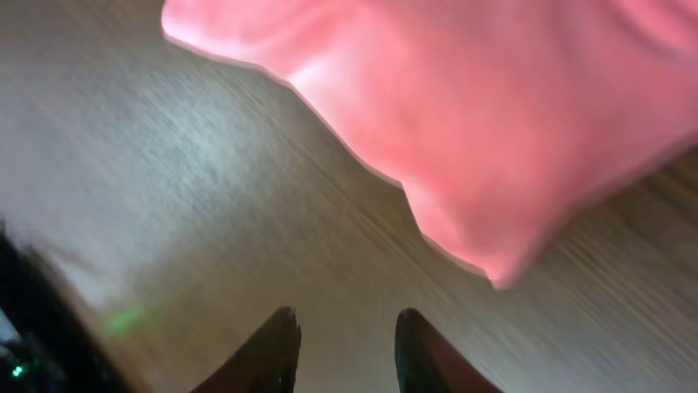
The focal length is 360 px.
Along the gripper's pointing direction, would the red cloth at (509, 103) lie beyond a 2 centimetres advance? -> Yes.
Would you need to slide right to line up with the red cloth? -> Yes.
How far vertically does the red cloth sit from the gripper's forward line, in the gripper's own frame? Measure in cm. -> up 5.0
